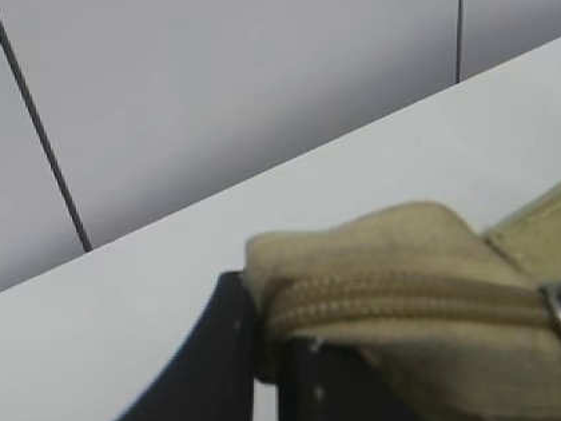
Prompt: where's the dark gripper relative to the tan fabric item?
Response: The dark gripper is at the left end of the tan fabric item, towards the bottom of the view.

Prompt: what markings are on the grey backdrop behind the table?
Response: It's plain grey apart from thin dark vertical or slanted lines, one at left and one at upper right.

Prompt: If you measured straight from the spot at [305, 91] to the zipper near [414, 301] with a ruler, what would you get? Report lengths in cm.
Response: 44.5 cm

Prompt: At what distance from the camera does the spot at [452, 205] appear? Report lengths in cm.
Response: 45.8 cm

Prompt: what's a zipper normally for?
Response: Opening and closing fabric items

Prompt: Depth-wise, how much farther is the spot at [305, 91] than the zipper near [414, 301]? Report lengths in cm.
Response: 43.1 cm

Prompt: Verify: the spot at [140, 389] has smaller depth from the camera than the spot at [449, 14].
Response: yep

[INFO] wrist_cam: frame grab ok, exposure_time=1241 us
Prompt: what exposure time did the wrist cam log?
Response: The log shows an exposure time of 1241 us.

